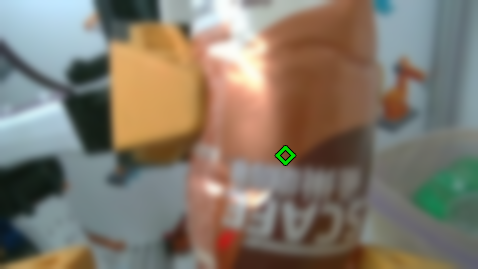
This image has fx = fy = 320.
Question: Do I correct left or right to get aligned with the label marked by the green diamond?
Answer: right

